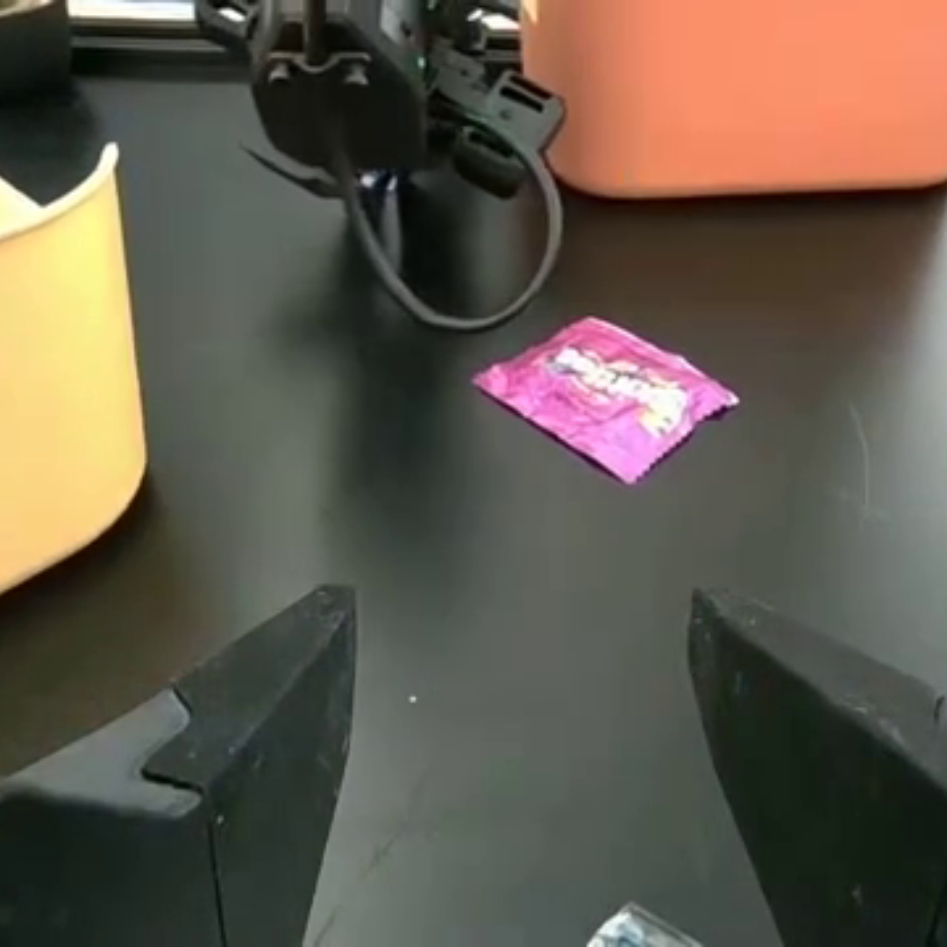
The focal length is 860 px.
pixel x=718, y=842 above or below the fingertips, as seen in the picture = below
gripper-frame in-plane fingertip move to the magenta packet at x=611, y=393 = 5.5 cm right / 2.8 cm down
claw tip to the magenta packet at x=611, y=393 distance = 24.7 cm
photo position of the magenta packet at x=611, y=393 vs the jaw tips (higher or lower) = higher
